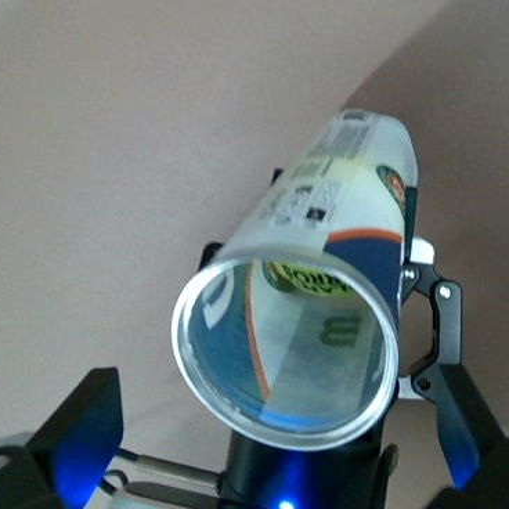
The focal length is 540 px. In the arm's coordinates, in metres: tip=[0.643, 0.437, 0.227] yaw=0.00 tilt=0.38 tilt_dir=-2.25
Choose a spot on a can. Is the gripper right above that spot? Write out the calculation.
Can: pixel (285, 325)
Where the gripper would land: (319, 273)
Gap right in the image ≈ -0.011 m
Gap up in the image ≈ -0.018 m
Image right, in the arm's axes = (cos(yaw), sin(yaw)) = (cos(0.00), sin(0.00)) = (1.000, 0.000)
Image up, in the arm's axes = (-sin(yaw), cos(yaw)) = (0.000, 1.000)
Move = gap right · image right + gap up · image up = -0.011 · (1.000, 0.000) + (-0.018) · (0.000, 1.000) = (-0.011, -0.018) m
New position = tip + move = (0.643, 0.437) + (-0.011, -0.018) = (0.632, 0.419) m
Length of the move = √((-0.011)² + (-0.018)²) = 0.021 m
Lined up (within 0.02 m)? 0.021 ≥ 0.02, so no
